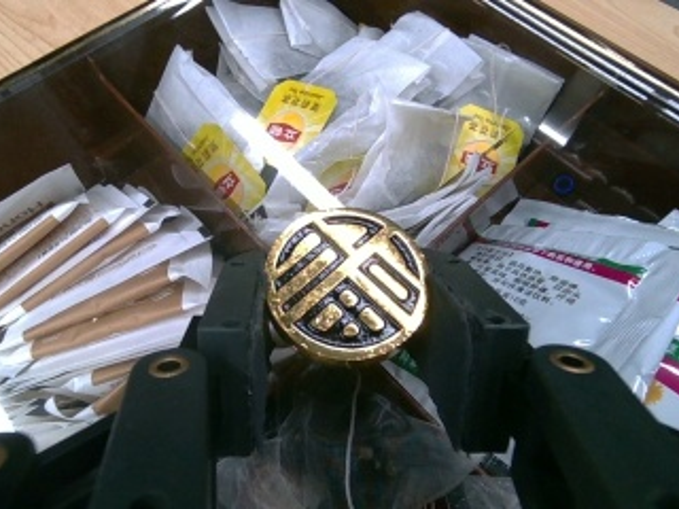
<question>Work out which of the round gold knob at <346, 287> and the thin divider wall at <160, 143> is closer to the camera.</question>
<answer>round gold knob</answer>
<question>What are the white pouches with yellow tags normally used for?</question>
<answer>They are normally steeped in hot water to make tea.</answer>
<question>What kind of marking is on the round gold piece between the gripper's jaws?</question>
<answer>It has a raised gold design of bars and blocks against a black background.</answer>
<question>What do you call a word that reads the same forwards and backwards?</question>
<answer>A palindrome</answer>
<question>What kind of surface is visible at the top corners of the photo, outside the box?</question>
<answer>A light wooden surface</answer>
<question>Check if the surface at <590, 370> is closer to camera than the surface at <185, 162>.</question>
<answer>yes</answer>
<question>Kindly provide the distance between the thin divider wall at <160, 143> and the round gold knob at <346, 287>. Report lengths in metres. Leave out the unit.</question>
<answer>0.090</answer>
